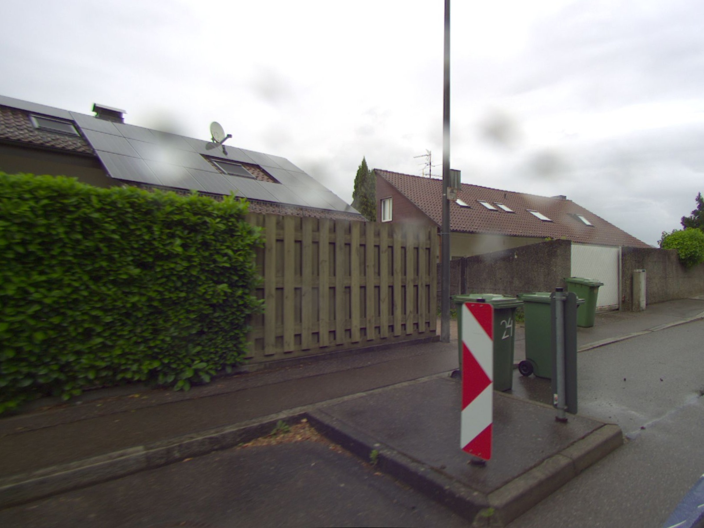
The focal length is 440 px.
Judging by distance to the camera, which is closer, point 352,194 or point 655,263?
point 655,263

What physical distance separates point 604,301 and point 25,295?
12703mm

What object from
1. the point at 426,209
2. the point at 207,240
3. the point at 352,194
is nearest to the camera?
the point at 207,240

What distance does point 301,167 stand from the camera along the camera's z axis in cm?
1776

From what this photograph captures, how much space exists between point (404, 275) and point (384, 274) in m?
0.42

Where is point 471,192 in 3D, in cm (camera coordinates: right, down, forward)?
(730, -419, 2637)

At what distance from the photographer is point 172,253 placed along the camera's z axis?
15.3ft

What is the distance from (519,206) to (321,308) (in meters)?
24.1

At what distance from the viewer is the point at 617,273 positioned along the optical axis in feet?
41.1

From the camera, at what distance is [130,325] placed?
14.5 feet

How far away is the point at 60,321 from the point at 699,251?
18.6 meters

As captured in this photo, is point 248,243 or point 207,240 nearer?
point 207,240

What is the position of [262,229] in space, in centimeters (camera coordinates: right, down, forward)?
(-110, -41, 545)

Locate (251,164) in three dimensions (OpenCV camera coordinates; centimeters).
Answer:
(-363, -349, 1597)

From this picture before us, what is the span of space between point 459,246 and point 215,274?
1958 centimetres

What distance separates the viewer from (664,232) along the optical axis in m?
16.0

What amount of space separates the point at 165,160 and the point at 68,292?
9.29 m

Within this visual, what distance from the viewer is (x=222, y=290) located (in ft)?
16.5

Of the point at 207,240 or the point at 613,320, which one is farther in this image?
the point at 613,320

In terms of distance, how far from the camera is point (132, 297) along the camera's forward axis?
441cm

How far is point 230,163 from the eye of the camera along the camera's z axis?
14798 mm

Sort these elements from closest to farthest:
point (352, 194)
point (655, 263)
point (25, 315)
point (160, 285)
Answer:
point (25, 315) < point (160, 285) < point (655, 263) < point (352, 194)

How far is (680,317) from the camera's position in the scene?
10.9m
